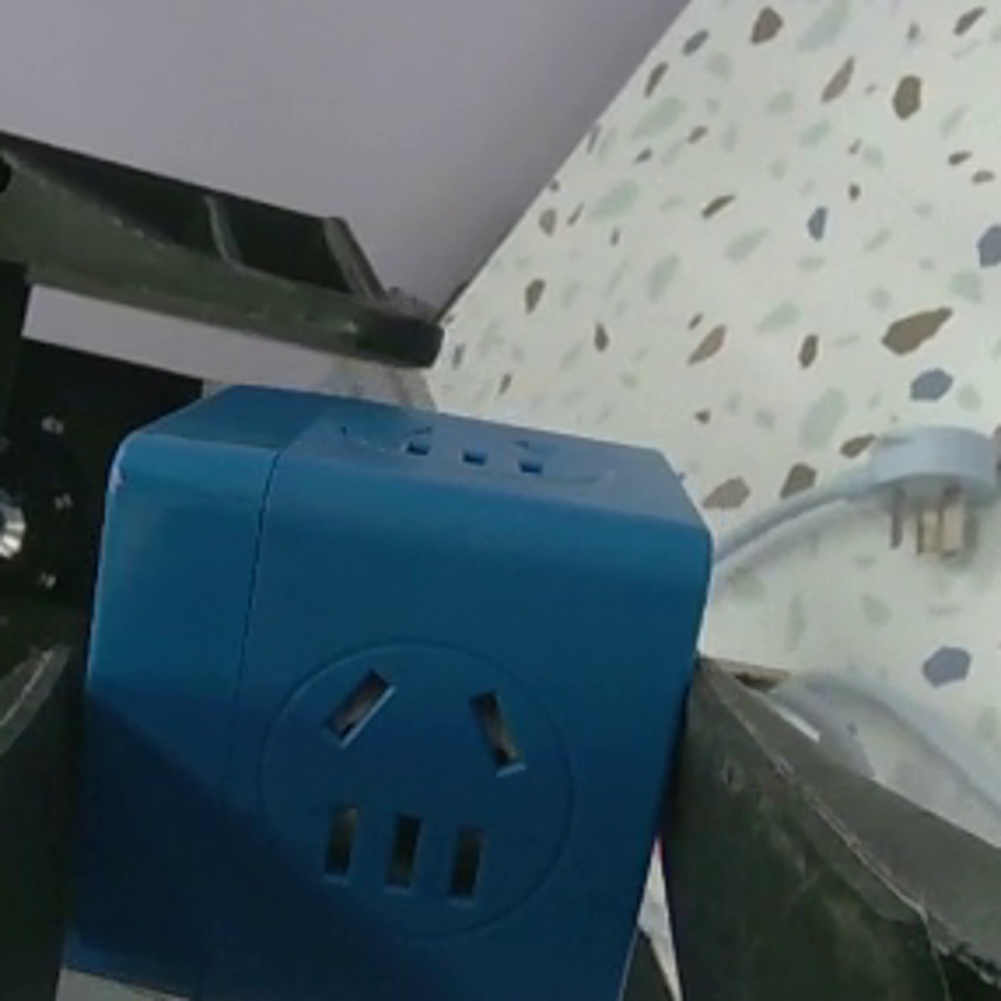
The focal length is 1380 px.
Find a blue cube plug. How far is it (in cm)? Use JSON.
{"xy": [400, 635], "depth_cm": 13.1}
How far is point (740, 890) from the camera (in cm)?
11.1
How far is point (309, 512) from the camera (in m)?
0.130
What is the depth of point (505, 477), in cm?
13.9
